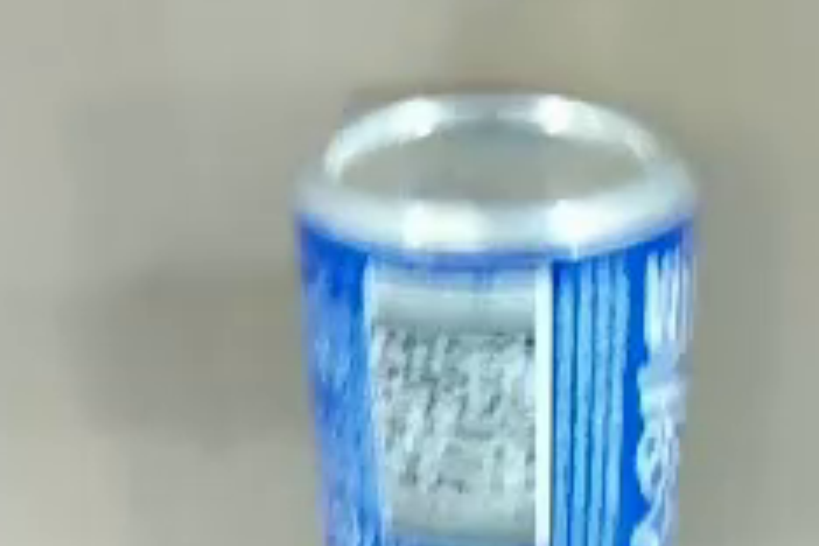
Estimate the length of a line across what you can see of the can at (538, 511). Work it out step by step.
True size ~ 4.9 cm
Edges: (323, 511), (670, 511)
Size in the image = 670 - 323 = 347 px
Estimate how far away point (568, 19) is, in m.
0.187
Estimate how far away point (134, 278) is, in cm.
21.4
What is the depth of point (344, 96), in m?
0.196
